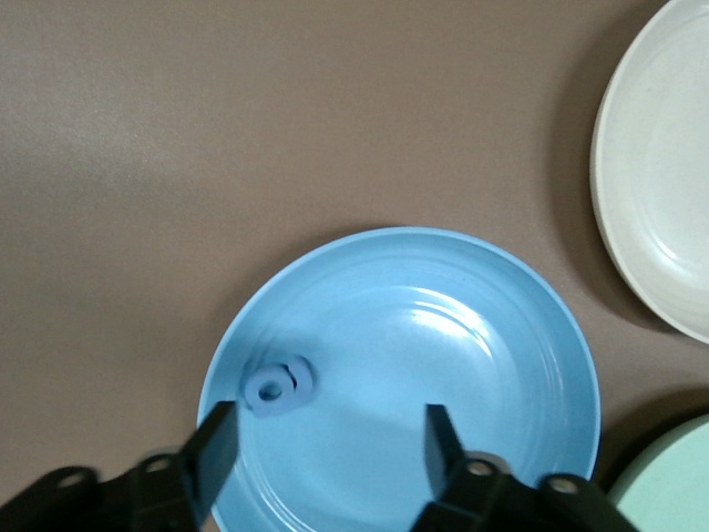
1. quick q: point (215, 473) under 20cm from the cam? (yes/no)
yes
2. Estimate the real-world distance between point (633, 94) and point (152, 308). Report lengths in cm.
26.8cm
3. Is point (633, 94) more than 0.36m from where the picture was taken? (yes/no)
no
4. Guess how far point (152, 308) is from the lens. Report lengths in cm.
21.3cm
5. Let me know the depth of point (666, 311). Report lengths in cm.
22.1cm
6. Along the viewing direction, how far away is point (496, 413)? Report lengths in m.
0.229m
